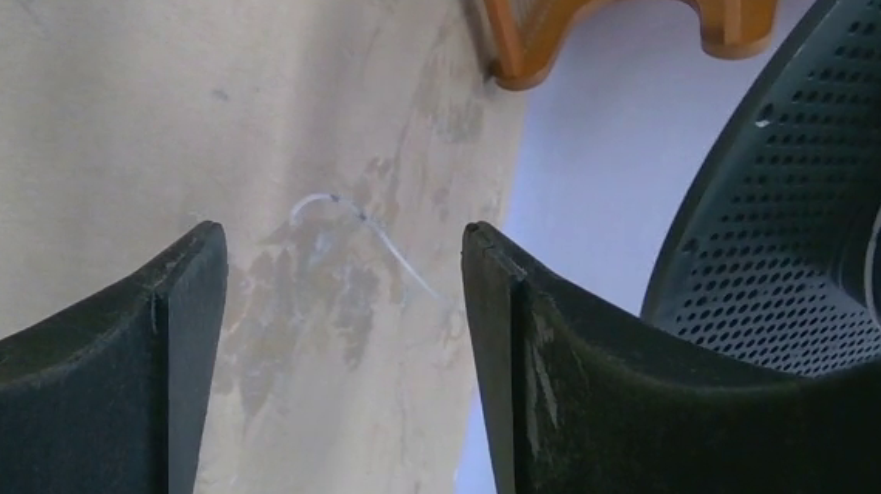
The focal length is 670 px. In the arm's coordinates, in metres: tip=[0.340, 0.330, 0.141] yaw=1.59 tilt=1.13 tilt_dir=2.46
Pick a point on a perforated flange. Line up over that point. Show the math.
Perforated flange: at (759, 264)
Spot straight below the gripper: (34, 177)
Offset right in the picture ≈ 0.051 m
Offset up in the picture ≈ -0.007 m
Picture right, in the arm's axes = (cos(yaw), sin(yaw)) = (cos(1.59), sin(1.59)) = (-0.019, 1.000)
Picture up, in the arm's axes = (-sin(yaw), cos(yaw)) = (-1.000, -0.019)
Move = offset right × picture right + offset up × picture up = 0.051 × (-0.019, 1.000) + (-0.007) × (-1.000, -0.019) = (0.006, 0.051) m
New position = tip + move = (0.340, 0.330) + (0.006, 0.051) = (0.346, 0.381) m
Distance to move = √(0.006² + 0.051²) = 0.051 m
Lined up before the move (within 0.02 m)? 0.051 ≥ 0.02, so no
